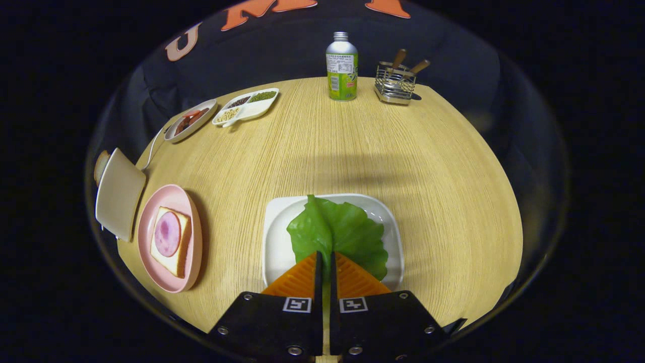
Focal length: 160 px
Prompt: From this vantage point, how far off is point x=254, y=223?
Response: 17.9 centimeters

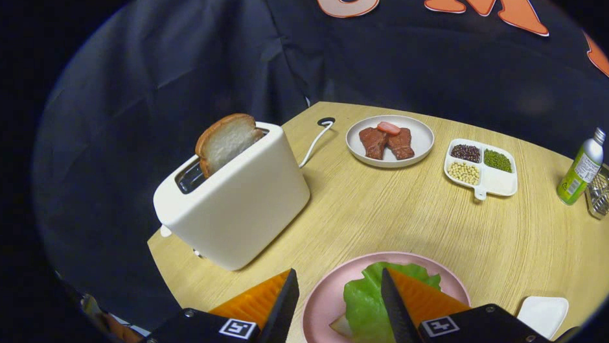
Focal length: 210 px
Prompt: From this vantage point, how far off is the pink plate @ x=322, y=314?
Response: 20.0 centimeters

